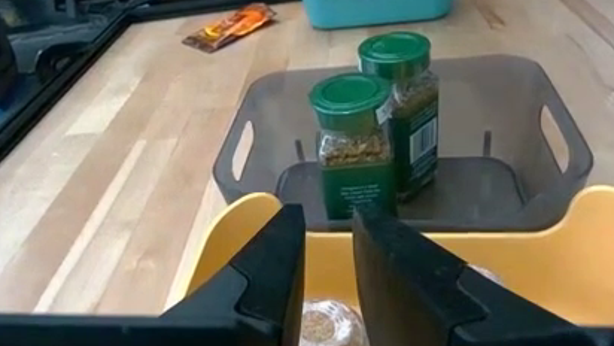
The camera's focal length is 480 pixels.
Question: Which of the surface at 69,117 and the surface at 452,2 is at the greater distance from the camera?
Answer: surface at 452,2

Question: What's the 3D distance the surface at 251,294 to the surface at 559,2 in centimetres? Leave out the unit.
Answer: 67

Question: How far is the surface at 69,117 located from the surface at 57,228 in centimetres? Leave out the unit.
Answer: 21

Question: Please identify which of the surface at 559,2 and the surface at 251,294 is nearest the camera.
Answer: surface at 251,294

